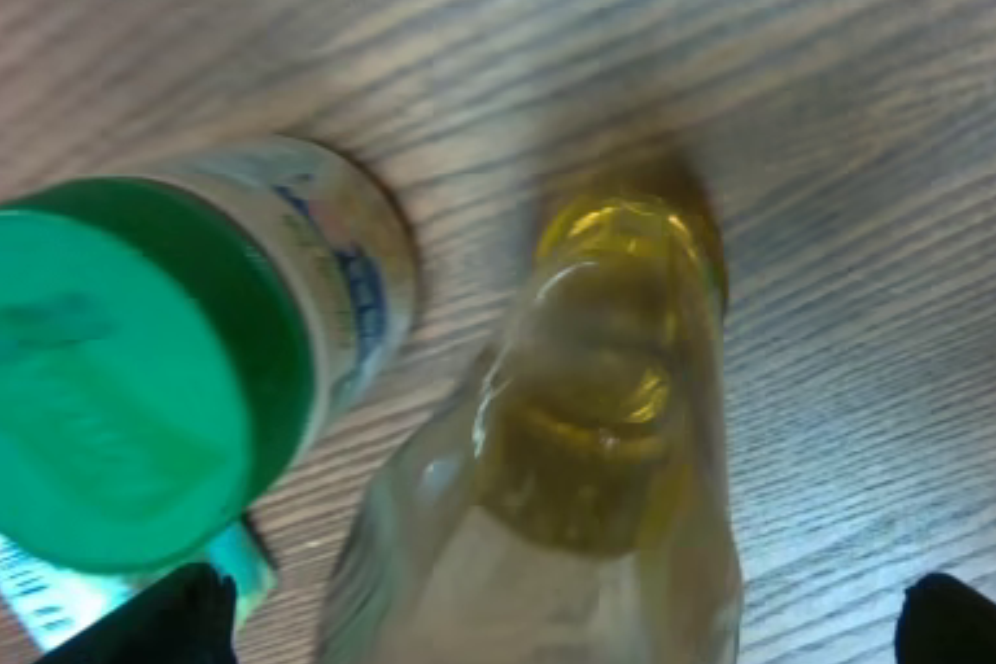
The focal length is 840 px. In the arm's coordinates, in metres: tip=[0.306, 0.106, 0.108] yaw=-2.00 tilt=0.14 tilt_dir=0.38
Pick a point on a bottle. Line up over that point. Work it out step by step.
Bottle: at (527, 654)
Where the gripper would land: (643, 294)
Gap right in the image ≈ -0.004 m
Gap up in the image ≈ 0.013 m (measured parallel to the ground, though from here the point appears below the landing spot)
Image right, in the arm's axes = (cos(yaw), sin(yaw)) = (cos(-2.00), sin(-2.00)) = (-0.416, -0.909)
Image up, in the arm's axes = (-sin(yaw), cos(yaw)) = (0.909, -0.416)
Move = gap right × image right + gap up × image up = -0.004 × (-0.416, -0.909) + 0.013 × (0.909, -0.416) = (0.013, -0.002) m
New position = tip + move = (0.306, 0.106) + (0.013, -0.002) = (0.319, 0.104) m
Length of the move = √(0.013² + (-0.002)²) = 0.013 m
Lined up to begin with (within 0.02 m)? 0.013 < 0.02, so yes
